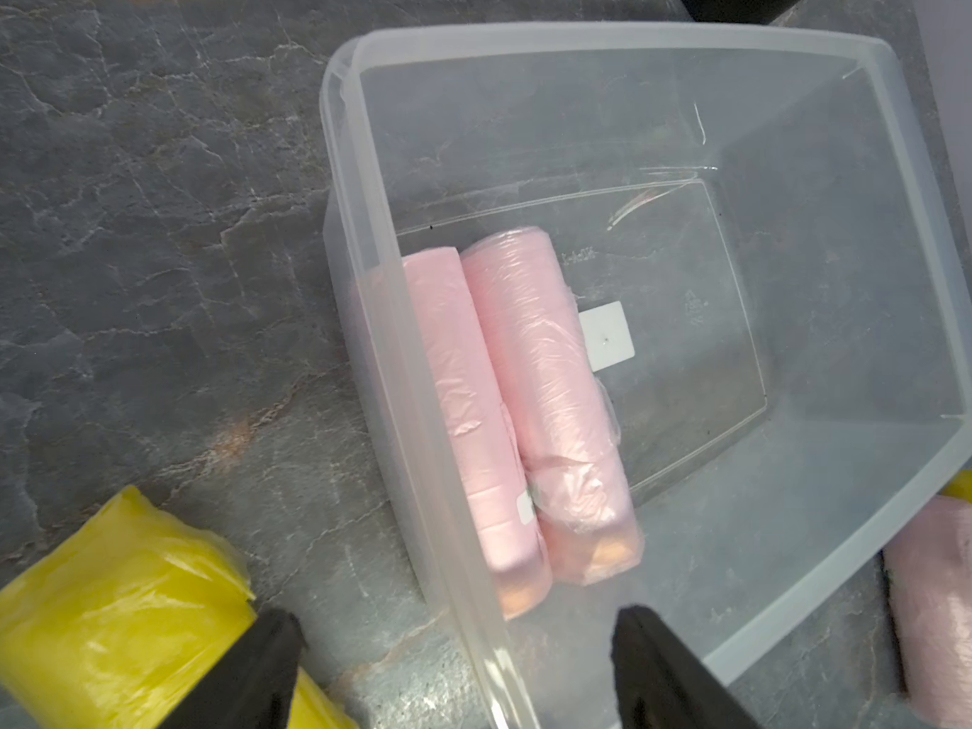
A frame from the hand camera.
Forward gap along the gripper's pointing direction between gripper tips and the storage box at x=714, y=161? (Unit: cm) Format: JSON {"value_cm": 26.7}
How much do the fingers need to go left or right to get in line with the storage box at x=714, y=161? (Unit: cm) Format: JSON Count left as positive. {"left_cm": -17.2}
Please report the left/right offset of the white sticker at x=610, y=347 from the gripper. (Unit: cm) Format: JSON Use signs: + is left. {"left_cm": -9.0}
